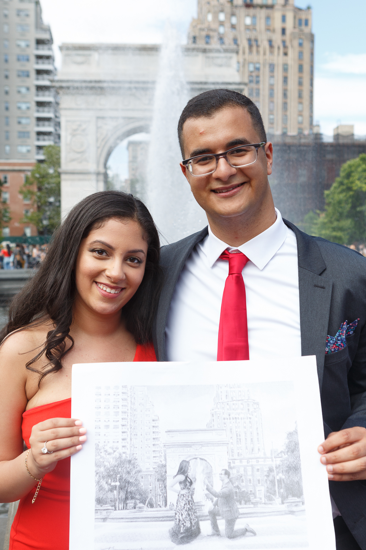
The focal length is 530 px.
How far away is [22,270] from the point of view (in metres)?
17.9

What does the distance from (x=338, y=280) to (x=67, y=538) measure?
1.14 meters

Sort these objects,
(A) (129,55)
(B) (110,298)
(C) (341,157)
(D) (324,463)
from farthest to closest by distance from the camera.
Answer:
(C) (341,157)
(A) (129,55)
(B) (110,298)
(D) (324,463)

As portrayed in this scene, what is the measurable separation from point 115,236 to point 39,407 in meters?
0.58

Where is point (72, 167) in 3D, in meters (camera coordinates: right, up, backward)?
(-5.04, 4.94, -24.39)

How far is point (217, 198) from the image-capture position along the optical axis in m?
1.82

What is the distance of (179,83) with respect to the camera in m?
21.6

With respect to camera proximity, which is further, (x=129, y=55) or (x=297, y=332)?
(x=129, y=55)

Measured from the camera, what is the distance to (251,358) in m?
1.67

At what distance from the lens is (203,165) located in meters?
1.81

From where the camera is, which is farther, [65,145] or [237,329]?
[65,145]

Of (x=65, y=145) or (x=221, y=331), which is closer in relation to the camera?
(x=221, y=331)

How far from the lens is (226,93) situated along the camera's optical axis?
1773 mm

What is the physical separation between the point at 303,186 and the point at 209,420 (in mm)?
57007

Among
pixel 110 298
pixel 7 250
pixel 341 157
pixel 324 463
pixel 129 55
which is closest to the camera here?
pixel 324 463

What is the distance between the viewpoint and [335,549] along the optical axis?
140cm

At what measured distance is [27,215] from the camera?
5820 cm

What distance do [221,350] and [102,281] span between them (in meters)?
0.43

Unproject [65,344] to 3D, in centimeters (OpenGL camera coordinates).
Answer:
(-39, -23, -176)

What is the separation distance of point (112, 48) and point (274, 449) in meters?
23.8

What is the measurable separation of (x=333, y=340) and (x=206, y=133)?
0.78 metres

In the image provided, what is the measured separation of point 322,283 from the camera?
1700 mm

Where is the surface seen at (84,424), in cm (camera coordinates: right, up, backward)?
(-26, -40, -143)
